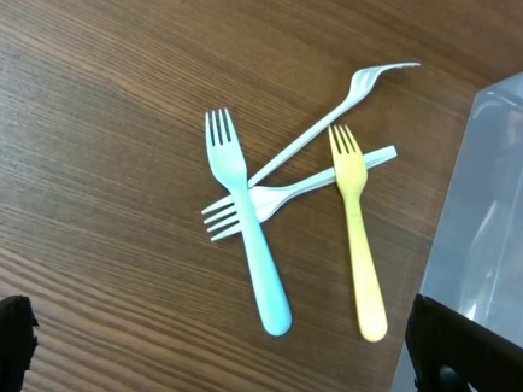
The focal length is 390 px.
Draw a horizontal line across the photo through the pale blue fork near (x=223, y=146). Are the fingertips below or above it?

The fingertips appear below the pale blue fork near (x=223, y=146) in the photo.

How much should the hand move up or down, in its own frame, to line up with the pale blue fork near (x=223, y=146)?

It's 2.8 centimetres down in the gripper's frame.

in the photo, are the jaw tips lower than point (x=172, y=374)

No.

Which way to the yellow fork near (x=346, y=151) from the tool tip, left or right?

The answer is right.

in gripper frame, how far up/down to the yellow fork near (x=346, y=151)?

Move the gripper 4.0 centimetres down.

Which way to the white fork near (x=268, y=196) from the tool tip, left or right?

The answer is right.

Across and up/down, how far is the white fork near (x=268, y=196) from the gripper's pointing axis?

Move 3.2 centimetres right and 6.0 centimetres down.

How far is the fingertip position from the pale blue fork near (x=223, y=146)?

Estimated at 18.5 centimetres.

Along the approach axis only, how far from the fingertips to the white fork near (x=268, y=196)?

Estimated 16.8 centimetres.

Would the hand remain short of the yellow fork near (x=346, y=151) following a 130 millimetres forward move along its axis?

yes

